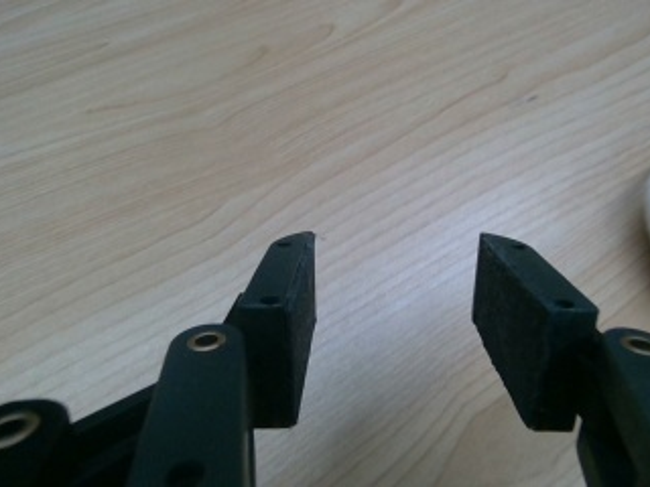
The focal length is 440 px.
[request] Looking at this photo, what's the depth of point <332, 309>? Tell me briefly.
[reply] Maybe 15.7 cm.
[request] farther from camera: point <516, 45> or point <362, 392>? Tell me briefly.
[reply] Looks like point <516, 45>.
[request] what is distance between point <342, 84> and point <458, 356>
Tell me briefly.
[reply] I get 15.0 cm.
